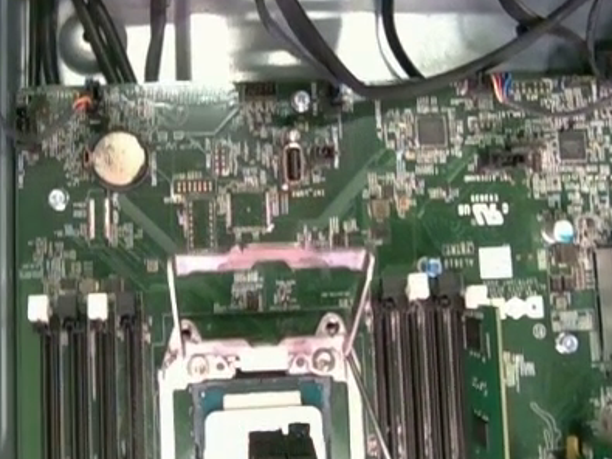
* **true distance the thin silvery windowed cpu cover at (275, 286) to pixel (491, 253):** 87 mm
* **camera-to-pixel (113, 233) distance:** 228 mm
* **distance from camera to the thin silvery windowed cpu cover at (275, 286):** 236 mm
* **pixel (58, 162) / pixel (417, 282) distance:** 142 mm
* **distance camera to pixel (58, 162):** 227 mm
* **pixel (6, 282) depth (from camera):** 217 mm
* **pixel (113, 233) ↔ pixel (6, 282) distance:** 43 mm
